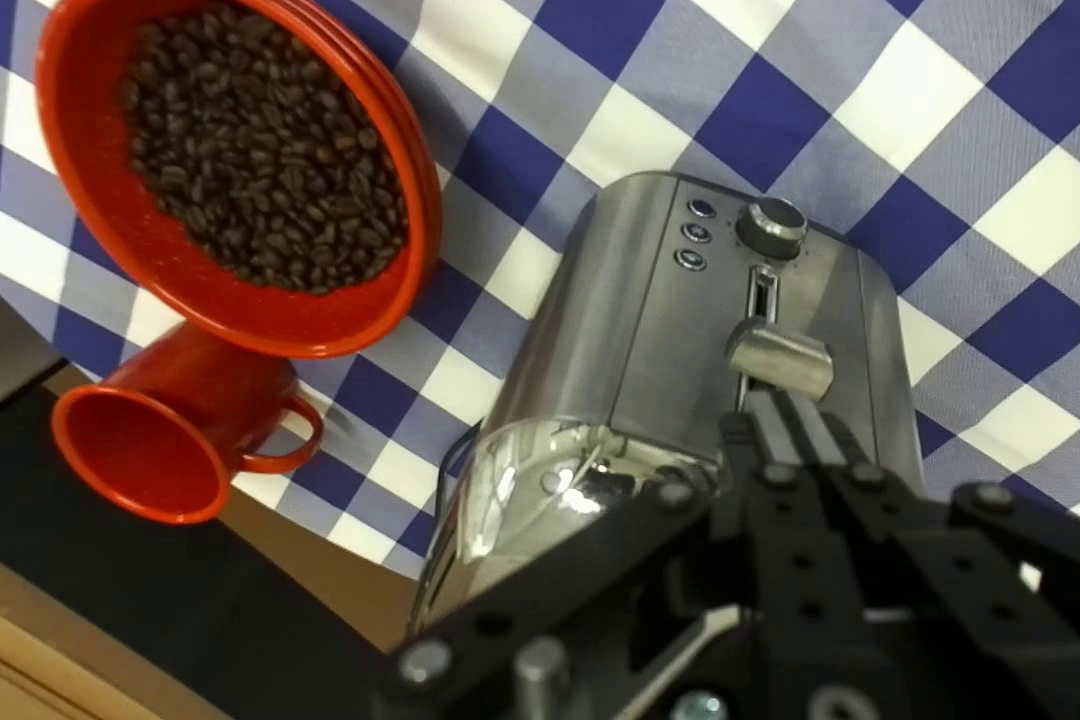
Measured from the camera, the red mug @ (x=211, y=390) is 15 in away.
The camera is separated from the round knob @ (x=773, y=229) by 11 in.
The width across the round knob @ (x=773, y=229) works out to 1 in.
